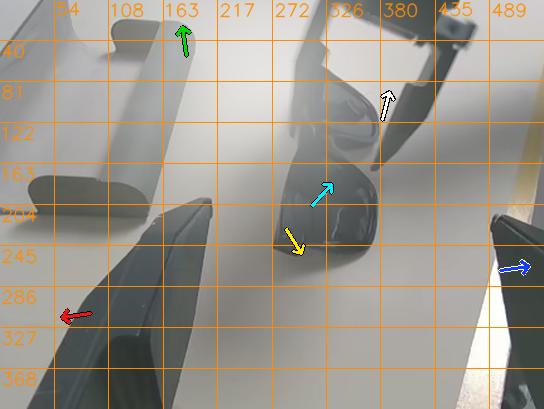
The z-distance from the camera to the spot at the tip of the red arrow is 23.2 centimetres.
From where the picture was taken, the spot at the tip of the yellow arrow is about 25.7 centimetres away.
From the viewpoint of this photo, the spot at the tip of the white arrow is 34.9 centimetres away.
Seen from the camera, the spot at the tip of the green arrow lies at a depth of 34.9 centimetres.
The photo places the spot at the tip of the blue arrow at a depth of 10.1 centimetres.
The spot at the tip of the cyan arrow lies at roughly 26.8 centimetres from the camera.
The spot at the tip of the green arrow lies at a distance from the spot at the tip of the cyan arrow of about 16.8 centimetres.
